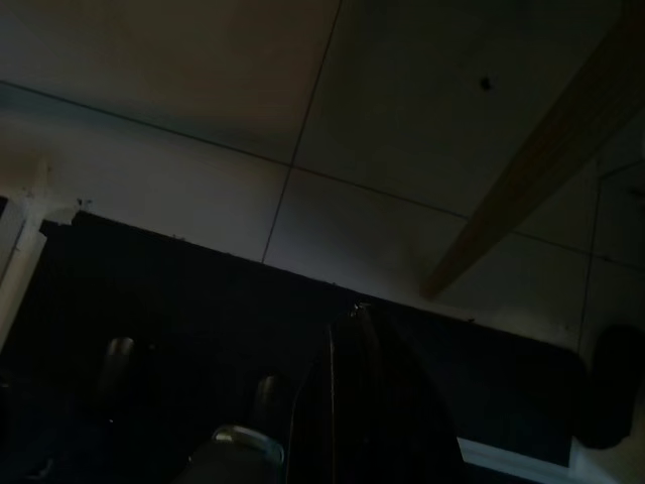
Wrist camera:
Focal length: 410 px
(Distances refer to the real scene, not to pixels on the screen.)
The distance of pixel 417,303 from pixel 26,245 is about 536 millimeters.
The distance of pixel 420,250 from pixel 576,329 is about 270 millimeters.
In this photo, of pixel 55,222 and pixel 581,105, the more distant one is pixel 55,222.
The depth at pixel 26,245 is 531 millimeters.
